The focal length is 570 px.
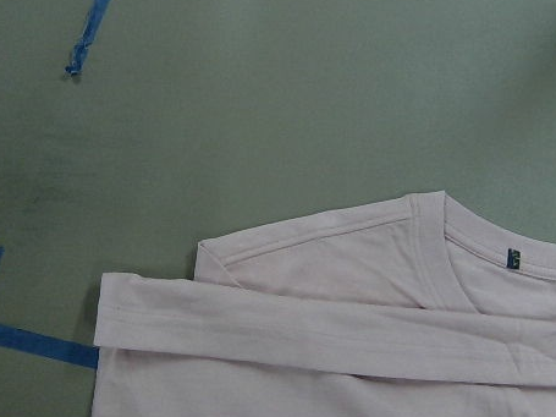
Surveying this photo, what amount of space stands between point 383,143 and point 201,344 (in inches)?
6.48

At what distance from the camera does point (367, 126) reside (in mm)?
358

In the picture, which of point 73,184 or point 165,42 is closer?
point 73,184

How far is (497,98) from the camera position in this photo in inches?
15.07

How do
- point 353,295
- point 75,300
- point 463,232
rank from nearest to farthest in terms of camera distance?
point 75,300, point 353,295, point 463,232

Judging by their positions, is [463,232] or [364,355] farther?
[463,232]

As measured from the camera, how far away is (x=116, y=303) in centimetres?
30.1

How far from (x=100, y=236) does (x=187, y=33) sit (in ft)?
0.450

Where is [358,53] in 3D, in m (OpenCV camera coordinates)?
(0.053, -0.103, 0.373)

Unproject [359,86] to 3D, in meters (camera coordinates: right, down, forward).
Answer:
(0.053, -0.079, 0.366)

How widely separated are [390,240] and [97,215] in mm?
168

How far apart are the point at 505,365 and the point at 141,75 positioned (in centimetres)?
27.4

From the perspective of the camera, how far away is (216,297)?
310 mm

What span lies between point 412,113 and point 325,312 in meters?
0.144

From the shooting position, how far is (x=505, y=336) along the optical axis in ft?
1.093

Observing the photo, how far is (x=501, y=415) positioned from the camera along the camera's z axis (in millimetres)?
319

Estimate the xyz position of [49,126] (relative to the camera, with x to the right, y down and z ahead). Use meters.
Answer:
(-0.128, -0.046, 0.323)

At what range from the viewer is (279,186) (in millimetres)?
337

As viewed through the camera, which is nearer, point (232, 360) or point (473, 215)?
point (232, 360)

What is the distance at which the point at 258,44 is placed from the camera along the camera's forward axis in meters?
0.361

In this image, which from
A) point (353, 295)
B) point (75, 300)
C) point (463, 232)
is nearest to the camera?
point (75, 300)

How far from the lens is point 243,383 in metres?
0.300

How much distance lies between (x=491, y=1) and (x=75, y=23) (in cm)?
28.7
